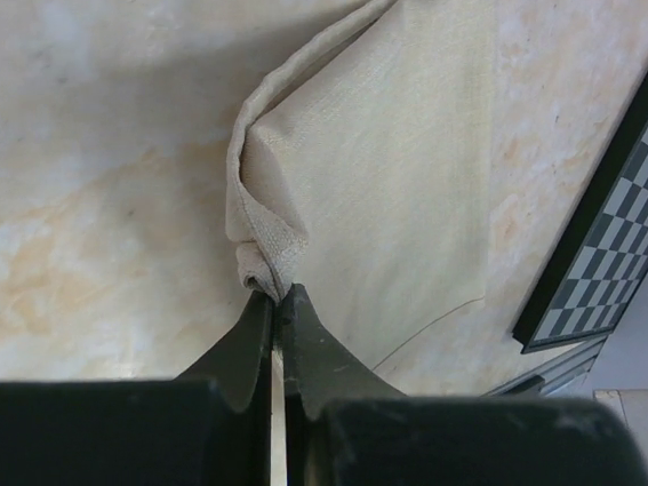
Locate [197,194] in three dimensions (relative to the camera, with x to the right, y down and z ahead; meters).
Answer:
(-0.055, -0.021, 0.211)

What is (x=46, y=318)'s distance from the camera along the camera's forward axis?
0.189 metres

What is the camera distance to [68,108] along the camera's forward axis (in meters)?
0.161

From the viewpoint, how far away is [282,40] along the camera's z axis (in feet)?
0.673

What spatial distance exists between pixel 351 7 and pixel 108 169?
12.9 cm

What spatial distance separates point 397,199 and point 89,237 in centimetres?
16.8

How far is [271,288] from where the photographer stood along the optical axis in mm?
136

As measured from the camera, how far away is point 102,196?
183 millimetres

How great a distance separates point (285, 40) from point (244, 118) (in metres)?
0.044

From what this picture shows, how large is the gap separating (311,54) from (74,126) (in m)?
0.097

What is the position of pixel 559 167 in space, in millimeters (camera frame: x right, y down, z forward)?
(199, -64, 435)

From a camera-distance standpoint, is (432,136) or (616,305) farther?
(616,305)

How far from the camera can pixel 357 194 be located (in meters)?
0.259

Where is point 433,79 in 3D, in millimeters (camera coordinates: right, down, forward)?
(57, -86, 264)

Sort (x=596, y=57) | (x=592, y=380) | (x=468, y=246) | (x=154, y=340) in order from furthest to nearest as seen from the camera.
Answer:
(x=592, y=380)
(x=596, y=57)
(x=468, y=246)
(x=154, y=340)

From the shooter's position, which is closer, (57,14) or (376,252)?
(57,14)

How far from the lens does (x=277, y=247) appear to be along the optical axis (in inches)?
5.60

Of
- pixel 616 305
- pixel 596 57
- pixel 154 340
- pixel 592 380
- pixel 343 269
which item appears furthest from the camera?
pixel 592 380

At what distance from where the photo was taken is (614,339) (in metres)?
0.802

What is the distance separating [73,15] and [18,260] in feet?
0.290

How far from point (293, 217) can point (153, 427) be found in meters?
0.195

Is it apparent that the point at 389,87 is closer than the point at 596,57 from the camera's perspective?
Yes

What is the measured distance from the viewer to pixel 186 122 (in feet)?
0.631
